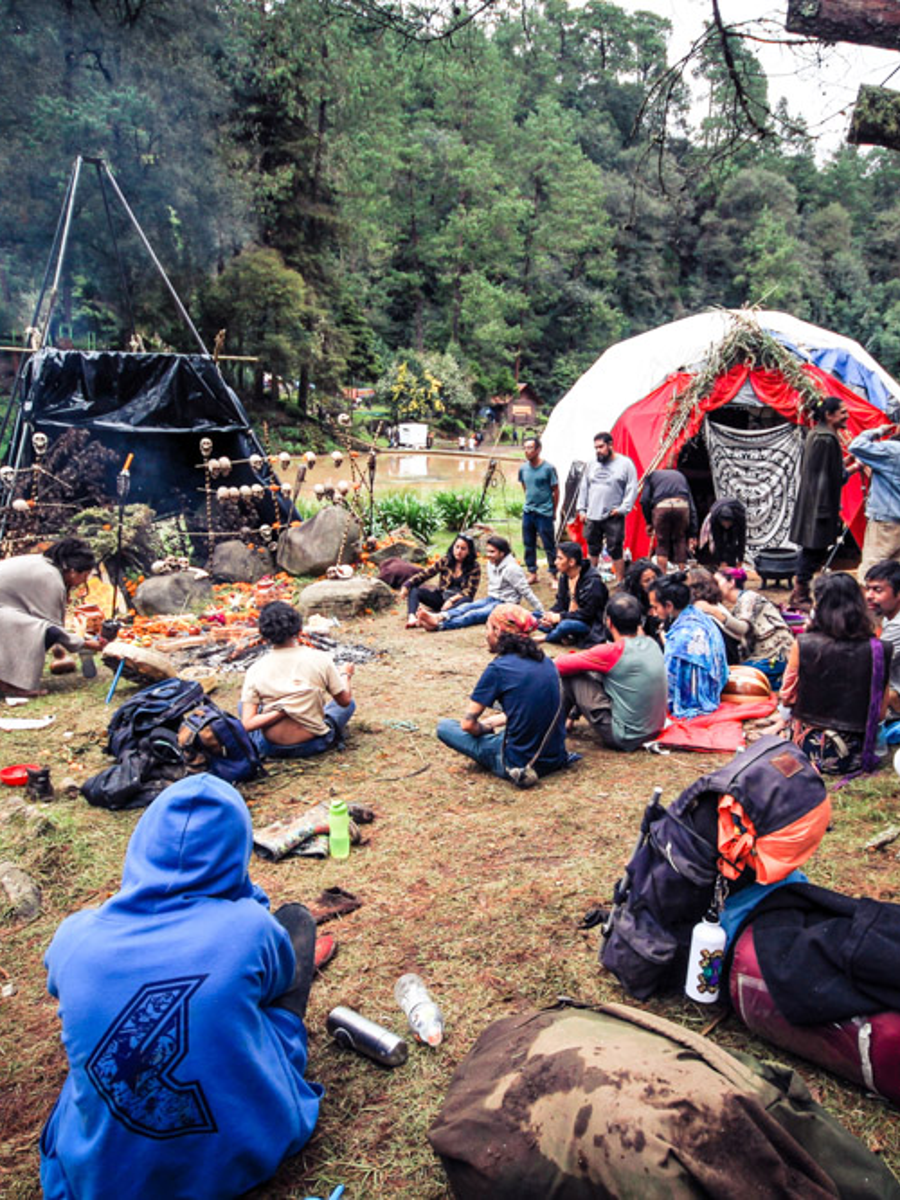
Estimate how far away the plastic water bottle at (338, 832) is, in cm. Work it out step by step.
Edges: (340, 798), (340, 859)
Real span ~ 30.5 cm
Span in pixels = 859 - 798 = 61 px
Focal length ~ 810 px
Depth = focal length * real span / span in pixels = 810 * 30.5 / 61 = 405.0 cm
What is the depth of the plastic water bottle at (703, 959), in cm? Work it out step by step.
Edges: (711, 917), (699, 1003)
Real span ~ 28.6 cm
Span in pixels = sqrt((711 - 699)**2 + (1003 - 917)**2) = 87 px
Depth = focal length * real span / span in pixels = 810 * 28.6 / 87 = 266.3 cm
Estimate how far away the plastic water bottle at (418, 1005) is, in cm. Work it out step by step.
Edges: (403, 974), (439, 1045)
Real span ~ 28.8 cm
Span in pixels = sqrt((439 - 403)**2 + (1045 - 974)**2) = 80 px
Depth = focal length * real span / span in pixels = 810 * 28.8 / 80 = 291.6 cm
